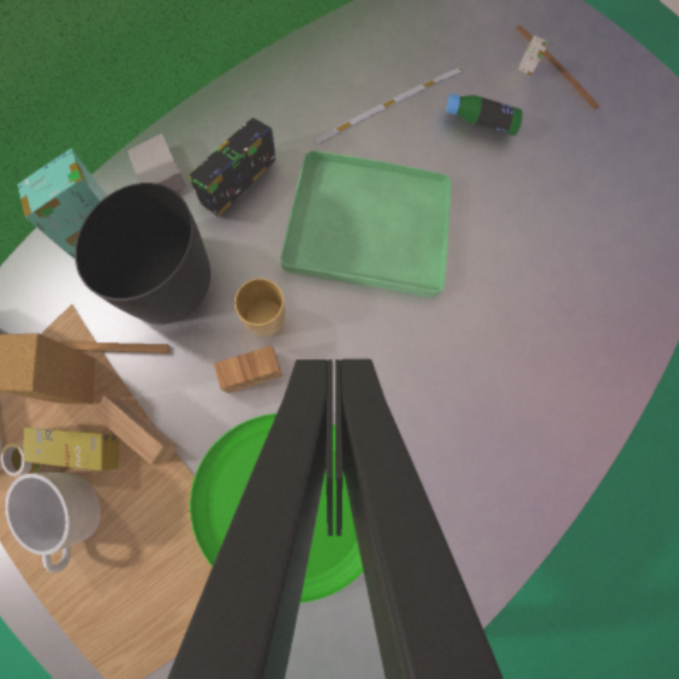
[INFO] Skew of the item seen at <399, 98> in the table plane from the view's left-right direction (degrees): 38
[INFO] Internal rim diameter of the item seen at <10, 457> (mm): 32
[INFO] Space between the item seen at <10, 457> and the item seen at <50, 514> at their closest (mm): 20
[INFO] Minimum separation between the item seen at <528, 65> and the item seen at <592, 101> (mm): 58
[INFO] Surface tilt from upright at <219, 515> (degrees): 89
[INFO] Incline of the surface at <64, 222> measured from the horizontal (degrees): 90
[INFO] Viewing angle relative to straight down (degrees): 14
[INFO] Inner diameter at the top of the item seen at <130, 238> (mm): 127
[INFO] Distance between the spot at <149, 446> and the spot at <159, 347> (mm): 121
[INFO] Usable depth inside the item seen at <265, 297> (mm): 57
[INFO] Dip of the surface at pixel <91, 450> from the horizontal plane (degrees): 0
